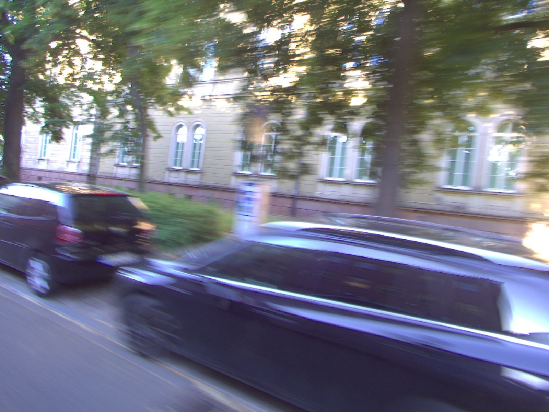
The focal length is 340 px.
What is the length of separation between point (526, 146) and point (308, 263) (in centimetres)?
305

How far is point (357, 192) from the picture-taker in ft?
61.2

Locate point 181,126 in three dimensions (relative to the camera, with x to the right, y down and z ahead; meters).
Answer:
(-7.06, -5.76, 25.89)

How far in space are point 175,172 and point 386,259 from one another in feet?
81.4

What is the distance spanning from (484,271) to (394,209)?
4.21 meters

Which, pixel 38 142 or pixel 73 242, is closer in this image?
pixel 73 242

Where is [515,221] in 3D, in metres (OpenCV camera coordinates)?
(10.68, 0.65, 14.93)

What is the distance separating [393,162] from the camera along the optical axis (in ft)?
20.1

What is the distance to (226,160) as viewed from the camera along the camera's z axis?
23.3 meters

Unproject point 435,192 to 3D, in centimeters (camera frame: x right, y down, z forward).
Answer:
(797, -64, 1674)

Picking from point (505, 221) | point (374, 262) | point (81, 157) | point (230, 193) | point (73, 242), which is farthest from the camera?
point (81, 157)

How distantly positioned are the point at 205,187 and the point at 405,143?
18997 mm

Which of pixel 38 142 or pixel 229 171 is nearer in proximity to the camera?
pixel 229 171

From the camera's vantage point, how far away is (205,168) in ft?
79.3

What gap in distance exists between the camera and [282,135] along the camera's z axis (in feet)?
26.4

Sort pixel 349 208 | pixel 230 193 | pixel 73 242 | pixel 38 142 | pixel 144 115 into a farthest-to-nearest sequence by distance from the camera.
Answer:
pixel 38 142 → pixel 230 193 → pixel 349 208 → pixel 144 115 → pixel 73 242

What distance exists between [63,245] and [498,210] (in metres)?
17.0

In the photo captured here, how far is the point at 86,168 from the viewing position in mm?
30085

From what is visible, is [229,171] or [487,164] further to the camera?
[229,171]

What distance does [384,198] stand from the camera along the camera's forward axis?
6.13 metres

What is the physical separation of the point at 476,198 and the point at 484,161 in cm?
169

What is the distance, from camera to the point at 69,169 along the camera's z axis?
31.5 m

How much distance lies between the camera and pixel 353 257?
94.8 inches
